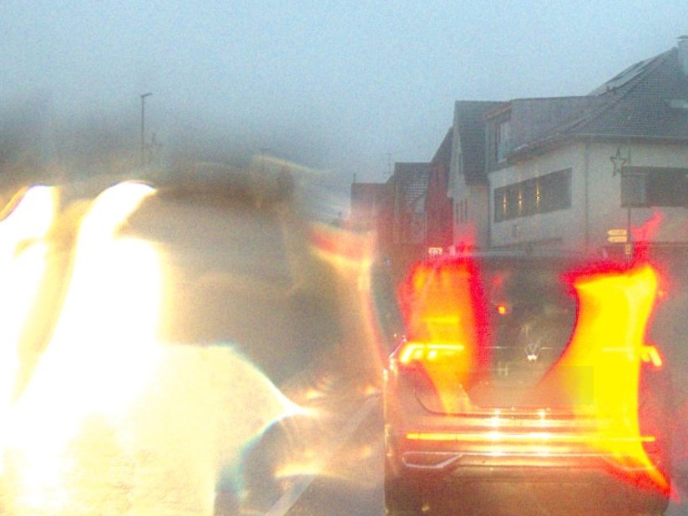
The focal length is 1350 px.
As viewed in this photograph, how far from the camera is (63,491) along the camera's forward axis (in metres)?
9.24

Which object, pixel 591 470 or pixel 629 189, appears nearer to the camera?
pixel 591 470

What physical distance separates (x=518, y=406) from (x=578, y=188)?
172ft

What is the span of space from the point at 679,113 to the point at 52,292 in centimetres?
3983

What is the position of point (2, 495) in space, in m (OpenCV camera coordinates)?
(-2.19, 1.46, 9.02)

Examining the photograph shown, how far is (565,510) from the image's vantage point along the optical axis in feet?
25.3

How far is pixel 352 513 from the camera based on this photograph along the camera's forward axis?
835cm

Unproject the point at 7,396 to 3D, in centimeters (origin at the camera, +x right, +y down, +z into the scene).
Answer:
(-368, 145, 1540)

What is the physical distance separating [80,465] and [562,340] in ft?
14.2

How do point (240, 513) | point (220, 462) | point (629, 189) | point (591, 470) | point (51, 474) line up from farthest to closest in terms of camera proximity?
point (629, 189) > point (220, 462) > point (51, 474) > point (240, 513) > point (591, 470)

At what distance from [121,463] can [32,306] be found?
1834 cm

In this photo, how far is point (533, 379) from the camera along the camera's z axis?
7650 millimetres

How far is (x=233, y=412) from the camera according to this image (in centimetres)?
1378

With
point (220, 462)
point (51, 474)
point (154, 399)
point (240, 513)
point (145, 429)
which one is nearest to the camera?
point (240, 513)

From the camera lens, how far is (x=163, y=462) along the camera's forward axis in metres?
10.6

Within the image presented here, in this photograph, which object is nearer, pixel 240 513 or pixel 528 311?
pixel 528 311

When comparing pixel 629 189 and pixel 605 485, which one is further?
pixel 629 189

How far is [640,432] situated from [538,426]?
59cm

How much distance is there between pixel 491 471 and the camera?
759cm

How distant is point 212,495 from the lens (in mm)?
9269

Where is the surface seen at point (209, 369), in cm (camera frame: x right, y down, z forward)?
(-190, 151, 1956)

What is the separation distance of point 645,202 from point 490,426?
53364 mm

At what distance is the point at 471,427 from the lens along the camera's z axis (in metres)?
7.62
